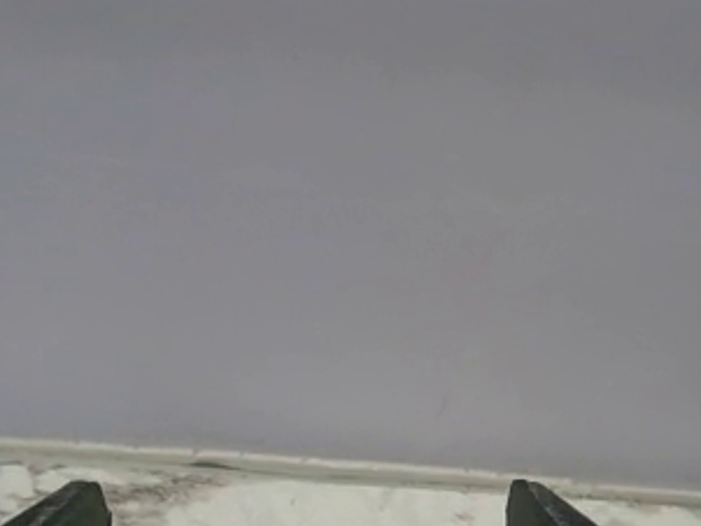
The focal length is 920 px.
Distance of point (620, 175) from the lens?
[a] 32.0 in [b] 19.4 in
b
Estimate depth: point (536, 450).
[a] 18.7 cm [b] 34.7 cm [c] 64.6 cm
c
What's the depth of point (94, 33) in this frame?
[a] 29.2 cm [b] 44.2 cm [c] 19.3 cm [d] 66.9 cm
b
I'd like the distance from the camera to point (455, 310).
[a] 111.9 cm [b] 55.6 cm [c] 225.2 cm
b
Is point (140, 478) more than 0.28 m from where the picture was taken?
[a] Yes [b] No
a
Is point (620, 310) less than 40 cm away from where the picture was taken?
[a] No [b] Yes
a
